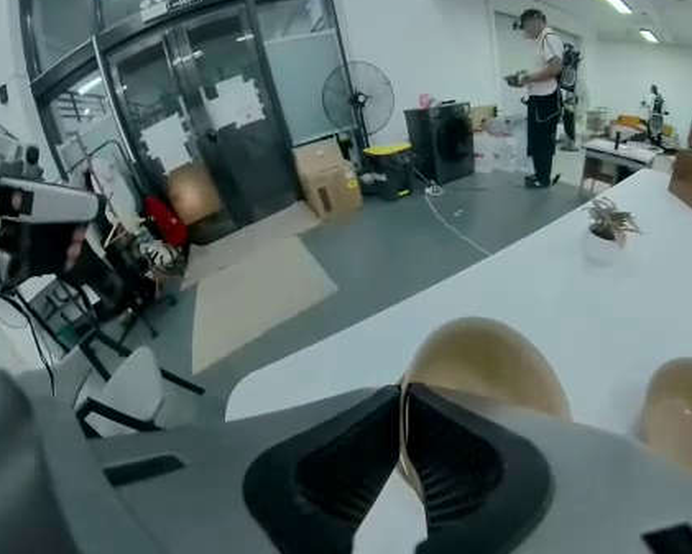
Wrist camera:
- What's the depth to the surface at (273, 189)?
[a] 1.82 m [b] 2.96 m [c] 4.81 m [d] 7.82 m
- b
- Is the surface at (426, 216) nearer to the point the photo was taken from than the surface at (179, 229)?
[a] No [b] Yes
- b
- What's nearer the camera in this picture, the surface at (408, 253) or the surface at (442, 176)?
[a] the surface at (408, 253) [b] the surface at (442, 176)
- a
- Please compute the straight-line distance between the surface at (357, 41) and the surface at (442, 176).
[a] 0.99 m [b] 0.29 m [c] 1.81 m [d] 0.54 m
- c
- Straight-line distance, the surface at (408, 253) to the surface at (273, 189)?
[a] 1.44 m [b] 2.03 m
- b
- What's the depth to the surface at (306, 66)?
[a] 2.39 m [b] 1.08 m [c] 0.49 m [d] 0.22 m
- a
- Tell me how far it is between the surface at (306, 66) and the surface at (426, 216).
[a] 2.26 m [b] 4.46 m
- a
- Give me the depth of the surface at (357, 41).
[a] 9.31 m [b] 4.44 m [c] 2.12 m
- c
